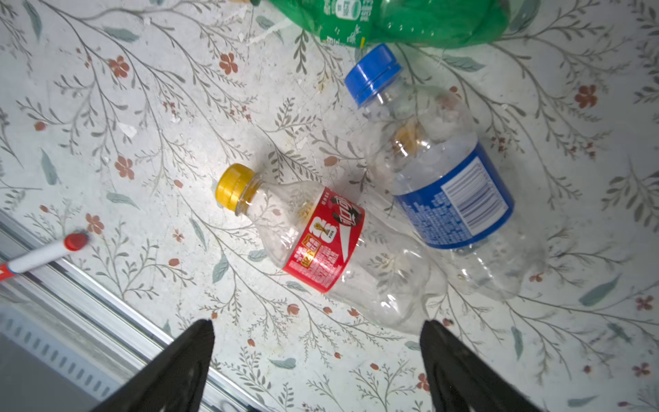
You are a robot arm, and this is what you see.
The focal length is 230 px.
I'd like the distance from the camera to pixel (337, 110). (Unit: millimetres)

173

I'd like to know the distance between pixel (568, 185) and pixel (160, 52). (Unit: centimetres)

32.0

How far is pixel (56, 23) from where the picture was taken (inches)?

7.0

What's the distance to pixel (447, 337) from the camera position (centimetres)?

8.1

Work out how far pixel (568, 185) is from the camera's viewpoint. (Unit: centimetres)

17.1

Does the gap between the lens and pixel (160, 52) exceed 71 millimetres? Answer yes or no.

Yes

